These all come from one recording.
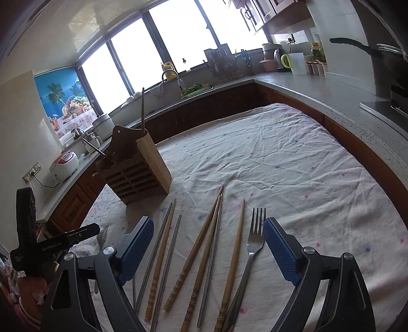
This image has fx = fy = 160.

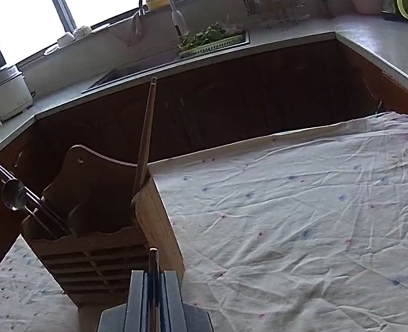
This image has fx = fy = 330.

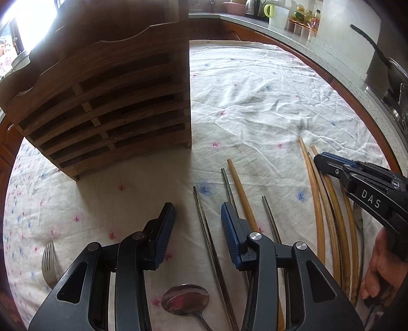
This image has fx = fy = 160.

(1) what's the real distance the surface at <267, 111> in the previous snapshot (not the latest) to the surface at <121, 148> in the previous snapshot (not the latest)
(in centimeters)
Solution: 68.6 cm.
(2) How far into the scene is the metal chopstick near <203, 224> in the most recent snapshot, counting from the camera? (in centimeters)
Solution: 11.8 cm.
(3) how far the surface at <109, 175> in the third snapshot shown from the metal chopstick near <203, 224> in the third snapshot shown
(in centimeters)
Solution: 10.1 cm.
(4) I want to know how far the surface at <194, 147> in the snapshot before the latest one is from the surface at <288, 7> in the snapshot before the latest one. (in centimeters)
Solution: 83.1 cm.
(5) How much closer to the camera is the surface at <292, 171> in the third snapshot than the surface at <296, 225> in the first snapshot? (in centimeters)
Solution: 4.0 cm.
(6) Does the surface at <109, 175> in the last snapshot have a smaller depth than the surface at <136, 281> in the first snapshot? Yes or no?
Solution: Yes.
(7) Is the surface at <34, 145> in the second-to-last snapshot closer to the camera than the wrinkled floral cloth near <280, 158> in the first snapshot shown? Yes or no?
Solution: No.
